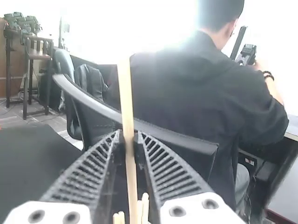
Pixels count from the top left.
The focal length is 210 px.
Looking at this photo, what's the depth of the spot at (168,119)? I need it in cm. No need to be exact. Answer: 47 centimetres
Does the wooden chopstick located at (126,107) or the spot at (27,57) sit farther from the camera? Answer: the spot at (27,57)
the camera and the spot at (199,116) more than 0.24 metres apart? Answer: yes
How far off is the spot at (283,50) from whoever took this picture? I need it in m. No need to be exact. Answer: 1.25 metres
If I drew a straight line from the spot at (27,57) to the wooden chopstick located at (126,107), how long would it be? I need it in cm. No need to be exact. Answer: 189 centimetres
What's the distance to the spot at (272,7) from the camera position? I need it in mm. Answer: 1220 millimetres
